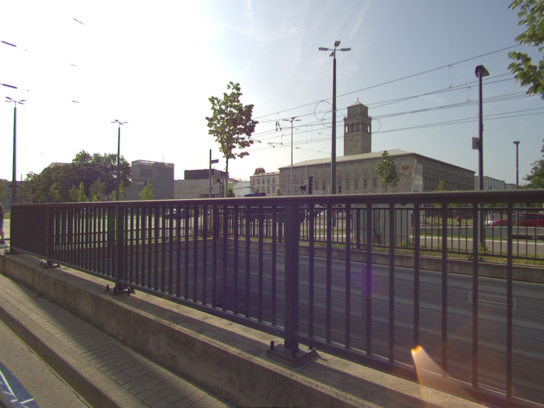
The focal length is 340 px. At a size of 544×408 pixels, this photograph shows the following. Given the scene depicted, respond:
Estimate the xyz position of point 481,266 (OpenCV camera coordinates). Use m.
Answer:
(3.90, 1.12, 6.36)

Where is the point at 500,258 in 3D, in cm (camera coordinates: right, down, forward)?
(496, 116, 744)

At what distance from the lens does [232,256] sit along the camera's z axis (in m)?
10.7

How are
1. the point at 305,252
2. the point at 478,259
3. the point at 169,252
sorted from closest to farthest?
the point at 478,259, the point at 305,252, the point at 169,252

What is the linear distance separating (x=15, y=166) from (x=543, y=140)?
5194 cm

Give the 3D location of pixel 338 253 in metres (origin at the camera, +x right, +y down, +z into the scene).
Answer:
(1.62, 1.18, 8.29)

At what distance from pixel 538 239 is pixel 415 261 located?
12143mm

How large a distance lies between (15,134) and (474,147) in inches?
1959

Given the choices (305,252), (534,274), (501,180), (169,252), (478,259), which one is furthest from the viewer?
(169,252)

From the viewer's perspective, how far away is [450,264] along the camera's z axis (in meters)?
6.67

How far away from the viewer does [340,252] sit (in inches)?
325

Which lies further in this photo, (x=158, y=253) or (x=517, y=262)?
(x=158, y=253)

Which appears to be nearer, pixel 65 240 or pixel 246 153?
pixel 65 240

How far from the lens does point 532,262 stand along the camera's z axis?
6739 mm

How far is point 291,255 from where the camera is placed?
9.12 m

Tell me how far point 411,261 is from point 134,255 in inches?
265

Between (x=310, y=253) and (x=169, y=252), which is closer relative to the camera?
(x=310, y=253)

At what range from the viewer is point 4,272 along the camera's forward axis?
21.7 ft

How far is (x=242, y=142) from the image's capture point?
12.8 metres

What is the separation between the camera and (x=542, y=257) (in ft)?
22.6

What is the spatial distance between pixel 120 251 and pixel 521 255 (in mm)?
8590

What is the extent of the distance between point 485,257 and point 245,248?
20.6ft

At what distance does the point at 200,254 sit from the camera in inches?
410
